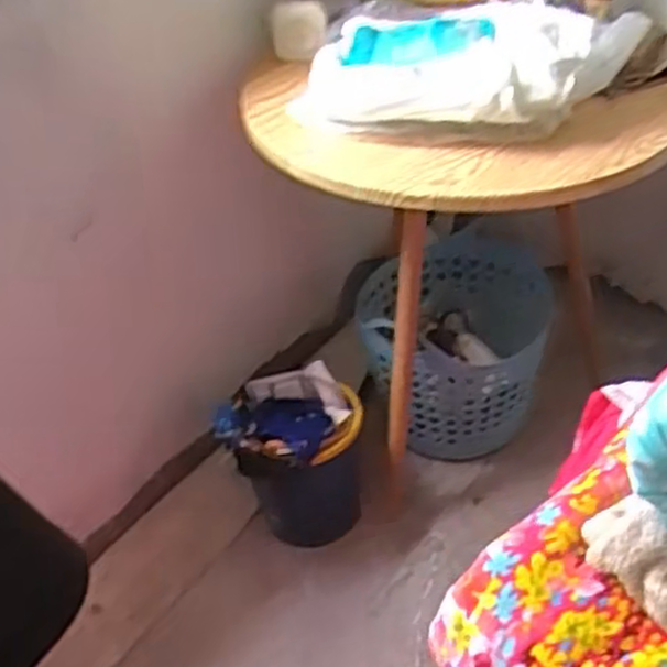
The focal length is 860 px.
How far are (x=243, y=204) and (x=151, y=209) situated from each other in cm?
16.9

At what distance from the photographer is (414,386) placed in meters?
1.518

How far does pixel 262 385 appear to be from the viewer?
1.514 metres

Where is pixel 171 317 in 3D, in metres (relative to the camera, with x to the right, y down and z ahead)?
(-0.273, -0.024, 1.513)

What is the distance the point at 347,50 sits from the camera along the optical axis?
1236 millimetres

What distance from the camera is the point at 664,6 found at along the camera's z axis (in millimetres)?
1484

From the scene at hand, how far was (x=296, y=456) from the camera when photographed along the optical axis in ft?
4.505

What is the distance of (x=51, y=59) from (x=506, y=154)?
0.566 m

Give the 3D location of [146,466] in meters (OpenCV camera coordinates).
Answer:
(-0.344, 0.248, 1.624)

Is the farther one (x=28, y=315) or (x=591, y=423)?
(x=28, y=315)

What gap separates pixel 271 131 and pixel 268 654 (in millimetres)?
849

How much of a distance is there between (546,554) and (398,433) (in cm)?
82.5

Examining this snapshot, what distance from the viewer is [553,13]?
1.170 metres

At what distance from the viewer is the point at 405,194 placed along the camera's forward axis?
1.083m

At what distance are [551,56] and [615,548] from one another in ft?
2.300

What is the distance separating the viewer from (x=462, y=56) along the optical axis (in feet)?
3.587

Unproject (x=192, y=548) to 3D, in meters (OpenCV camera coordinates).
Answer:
(-0.255, 0.389, 1.559)

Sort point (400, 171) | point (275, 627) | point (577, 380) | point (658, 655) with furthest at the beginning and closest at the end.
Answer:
point (577, 380), point (275, 627), point (400, 171), point (658, 655)

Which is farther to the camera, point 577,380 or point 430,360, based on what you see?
point 577,380

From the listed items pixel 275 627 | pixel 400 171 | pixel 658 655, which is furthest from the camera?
pixel 275 627

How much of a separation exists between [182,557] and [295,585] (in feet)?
0.683

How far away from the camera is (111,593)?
1.491 metres

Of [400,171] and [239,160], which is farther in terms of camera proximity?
[239,160]
